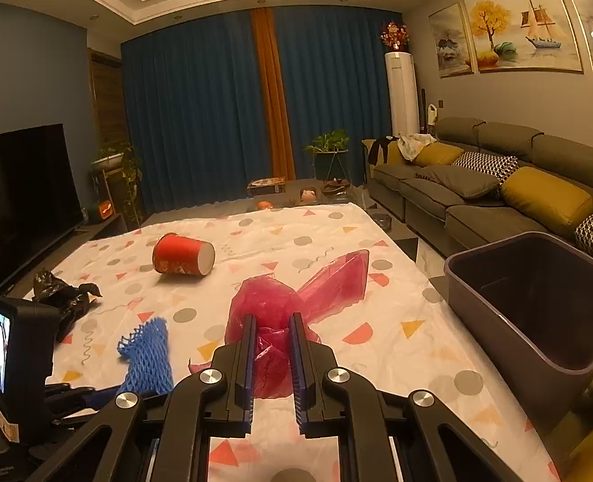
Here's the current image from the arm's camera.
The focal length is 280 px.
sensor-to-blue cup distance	not found
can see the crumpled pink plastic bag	yep
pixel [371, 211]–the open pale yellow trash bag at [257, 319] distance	not in view
